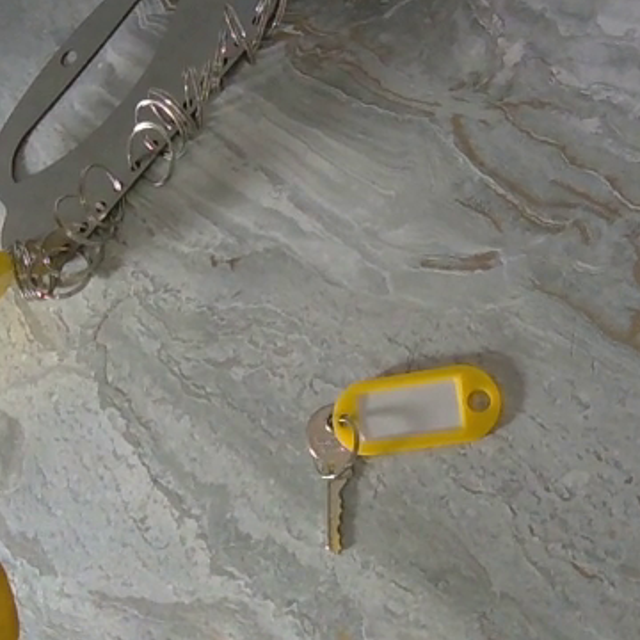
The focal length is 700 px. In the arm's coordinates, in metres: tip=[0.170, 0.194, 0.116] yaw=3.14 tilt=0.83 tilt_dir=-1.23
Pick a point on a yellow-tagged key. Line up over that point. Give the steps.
Yellow-tagged key: at (335, 505)
Going straight down, the gripper lands at: (489, 574)
Offset right in the image ≈ -0.042 m
Offset up in the image ≈ 0.019 m
Image right, in the arm's axes = (cos(yaw), sin(yaw)) = (cos(3.14), sin(3.14)) = (-1.000, 0.002)
Image up, in the arm's axes = (-sin(yaw), cos(yaw)) = (-0.002, -1.000)
Move = offset right * image right + offset up * image up = -0.042 * (-1.000, 0.002) + 0.019 * (-0.002, -1.000) = (0.042, -0.019) m
Goal = tip + move = (0.170, 0.194) + (0.042, -0.019) = (0.212, 0.175) m
Length of the move = sqrt(0.042^2 + (-0.019)^2) = 0.046 m
Lined up already (within 0.02 m)? 0.046 >= 0.02, so no
